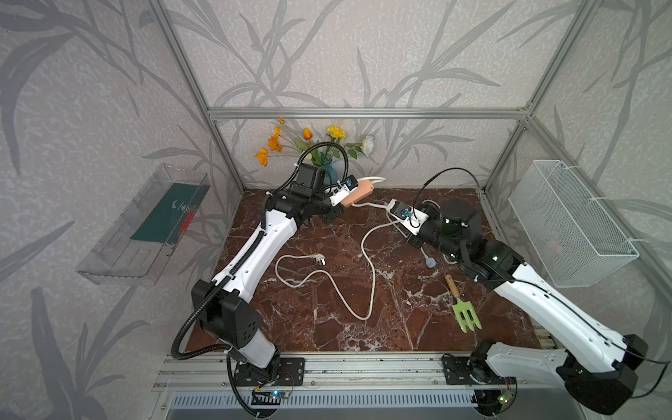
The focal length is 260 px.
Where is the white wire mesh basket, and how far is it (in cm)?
(580, 249), 62.6 cm
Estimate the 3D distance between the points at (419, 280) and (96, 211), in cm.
92.8
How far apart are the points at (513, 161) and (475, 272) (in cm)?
83.4
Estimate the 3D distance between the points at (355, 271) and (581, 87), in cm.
91.8
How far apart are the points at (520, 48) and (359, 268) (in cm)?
90.5
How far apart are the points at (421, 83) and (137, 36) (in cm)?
83.8
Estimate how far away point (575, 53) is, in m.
0.781
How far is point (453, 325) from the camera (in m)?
0.837
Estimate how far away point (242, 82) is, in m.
0.889
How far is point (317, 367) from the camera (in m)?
0.767
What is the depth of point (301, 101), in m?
0.945
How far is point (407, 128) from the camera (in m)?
1.038
